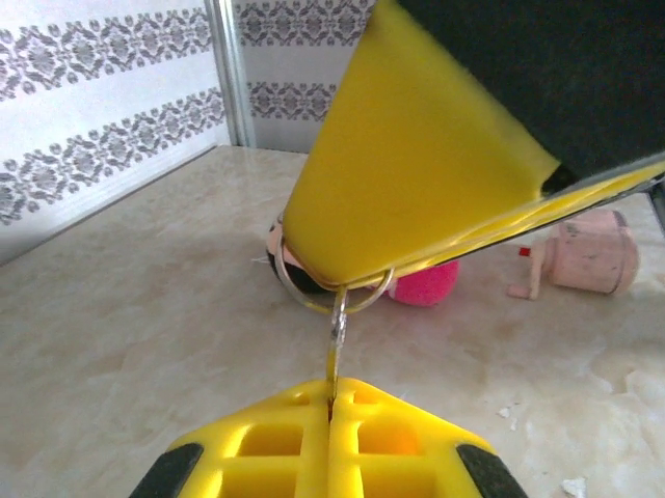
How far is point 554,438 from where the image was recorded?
26.9 cm

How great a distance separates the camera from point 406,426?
71mm

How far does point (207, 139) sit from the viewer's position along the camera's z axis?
0.788m

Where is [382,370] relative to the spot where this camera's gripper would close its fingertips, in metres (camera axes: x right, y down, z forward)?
(0.045, 0.060, 0.231)

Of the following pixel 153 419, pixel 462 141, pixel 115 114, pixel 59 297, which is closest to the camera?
pixel 462 141

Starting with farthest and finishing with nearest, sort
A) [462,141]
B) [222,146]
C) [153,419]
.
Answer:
1. [222,146]
2. [153,419]
3. [462,141]

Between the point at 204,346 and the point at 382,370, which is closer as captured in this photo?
the point at 382,370

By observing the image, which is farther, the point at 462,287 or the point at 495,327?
the point at 462,287

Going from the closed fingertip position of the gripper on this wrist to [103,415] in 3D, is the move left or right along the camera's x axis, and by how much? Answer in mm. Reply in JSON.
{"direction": "left", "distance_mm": 167}

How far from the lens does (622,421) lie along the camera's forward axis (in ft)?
0.902

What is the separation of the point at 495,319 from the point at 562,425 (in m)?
0.107

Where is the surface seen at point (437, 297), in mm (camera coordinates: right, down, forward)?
(99, 39, 359)

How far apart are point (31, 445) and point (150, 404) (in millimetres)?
80

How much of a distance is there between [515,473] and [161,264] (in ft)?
1.298

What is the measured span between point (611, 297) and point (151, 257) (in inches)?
19.08

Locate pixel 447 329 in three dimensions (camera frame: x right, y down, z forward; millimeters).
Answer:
(106, 67, 357)

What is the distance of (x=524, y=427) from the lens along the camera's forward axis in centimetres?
27.6

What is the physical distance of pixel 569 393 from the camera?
0.296 metres

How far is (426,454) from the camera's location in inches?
2.47

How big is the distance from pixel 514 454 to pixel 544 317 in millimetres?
143

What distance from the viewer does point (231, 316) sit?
0.387 meters

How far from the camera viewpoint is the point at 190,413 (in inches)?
11.84

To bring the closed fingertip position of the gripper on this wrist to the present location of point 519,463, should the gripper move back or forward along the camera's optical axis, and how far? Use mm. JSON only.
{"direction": "forward", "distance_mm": 162}

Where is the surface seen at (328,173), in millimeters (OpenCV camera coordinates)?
(0, -12, 61)

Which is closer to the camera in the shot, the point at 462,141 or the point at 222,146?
the point at 462,141

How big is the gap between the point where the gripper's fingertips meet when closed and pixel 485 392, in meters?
0.249

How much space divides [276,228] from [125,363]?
17.3 centimetres
